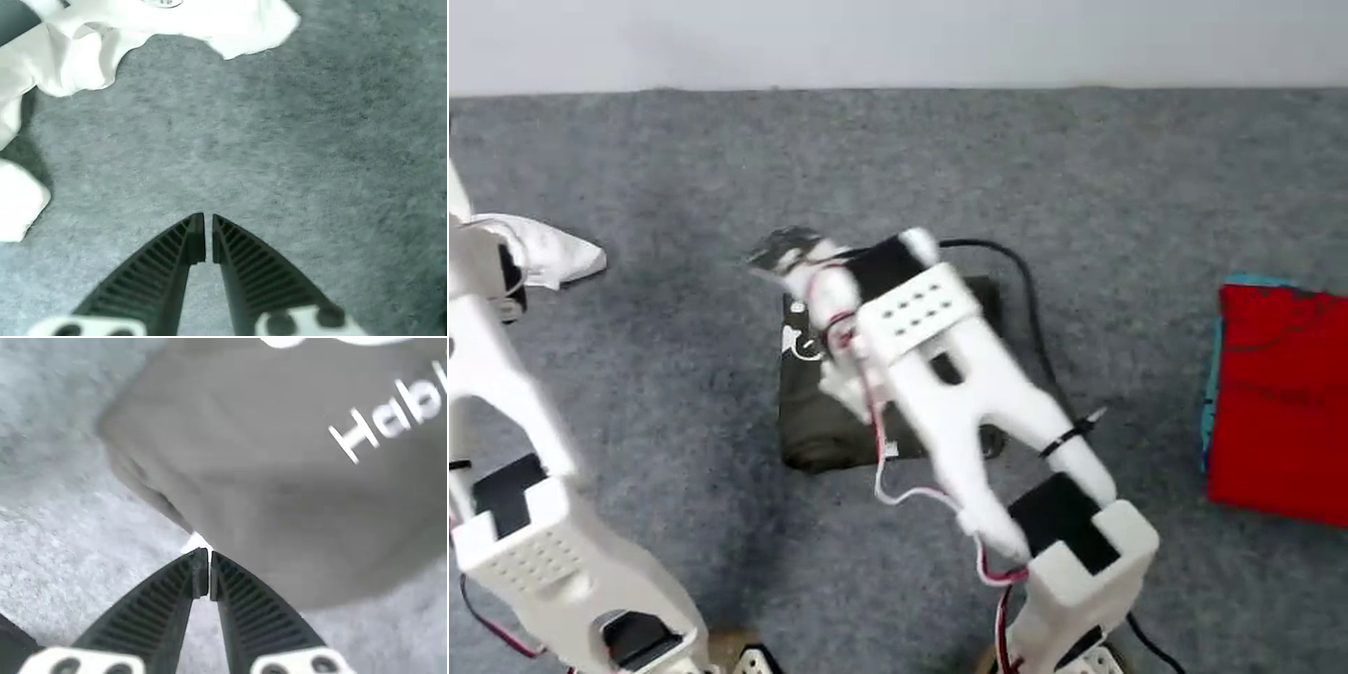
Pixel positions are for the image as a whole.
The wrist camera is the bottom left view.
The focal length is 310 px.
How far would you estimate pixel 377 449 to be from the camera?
177mm

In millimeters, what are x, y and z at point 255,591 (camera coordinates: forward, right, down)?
(107, 9, 29)

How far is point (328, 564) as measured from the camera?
211 mm

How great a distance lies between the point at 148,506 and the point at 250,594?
11.1 cm

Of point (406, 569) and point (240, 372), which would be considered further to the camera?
point (406, 569)

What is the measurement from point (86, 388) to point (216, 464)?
0.08m

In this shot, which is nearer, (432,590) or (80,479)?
(80,479)

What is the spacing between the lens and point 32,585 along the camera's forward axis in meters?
0.22

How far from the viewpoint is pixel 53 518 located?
20.1 cm

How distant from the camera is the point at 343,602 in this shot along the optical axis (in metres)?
0.23

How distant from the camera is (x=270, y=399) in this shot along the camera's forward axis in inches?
6.59

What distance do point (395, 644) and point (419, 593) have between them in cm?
5.0

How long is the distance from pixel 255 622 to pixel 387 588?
0.540ft

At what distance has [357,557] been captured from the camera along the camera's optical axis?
209mm

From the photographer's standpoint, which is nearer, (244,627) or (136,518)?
(244,627)

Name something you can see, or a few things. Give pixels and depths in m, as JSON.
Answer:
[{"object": "dark shirt", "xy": [294, 478], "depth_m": 0.186}]

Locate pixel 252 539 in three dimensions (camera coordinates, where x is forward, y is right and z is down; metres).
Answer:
(0.204, 0.015, 0.022)

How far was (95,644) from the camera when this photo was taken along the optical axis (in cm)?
8.0
